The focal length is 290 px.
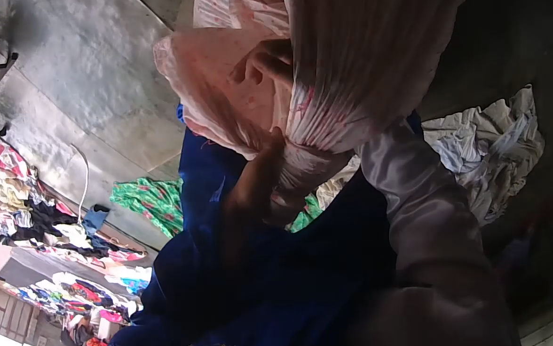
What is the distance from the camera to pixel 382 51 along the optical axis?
1.170 feet

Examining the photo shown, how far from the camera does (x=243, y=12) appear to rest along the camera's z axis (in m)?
0.490

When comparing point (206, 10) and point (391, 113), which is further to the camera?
point (206, 10)

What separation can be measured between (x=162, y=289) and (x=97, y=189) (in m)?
1.348

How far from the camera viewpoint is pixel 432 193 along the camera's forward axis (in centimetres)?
36.6

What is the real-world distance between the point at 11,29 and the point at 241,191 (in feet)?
3.779

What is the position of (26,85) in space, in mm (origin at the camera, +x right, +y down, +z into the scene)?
(-1065, -382, 858)

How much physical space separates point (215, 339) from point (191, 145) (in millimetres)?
576

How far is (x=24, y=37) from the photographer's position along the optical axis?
69.6 centimetres

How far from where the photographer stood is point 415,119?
87.2 centimetres

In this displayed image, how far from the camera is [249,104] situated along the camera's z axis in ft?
1.538

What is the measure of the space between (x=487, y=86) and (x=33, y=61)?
1.904 metres

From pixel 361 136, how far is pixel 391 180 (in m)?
0.075

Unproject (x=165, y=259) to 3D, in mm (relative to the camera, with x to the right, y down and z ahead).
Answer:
(-165, 134, 404)

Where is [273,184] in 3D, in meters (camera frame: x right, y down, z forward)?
(-0.004, 0.016, 0.417)

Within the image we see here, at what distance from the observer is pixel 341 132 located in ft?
1.213

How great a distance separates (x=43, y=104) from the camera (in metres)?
0.958

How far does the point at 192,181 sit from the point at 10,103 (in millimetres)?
1128

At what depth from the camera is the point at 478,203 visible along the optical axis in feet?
4.156
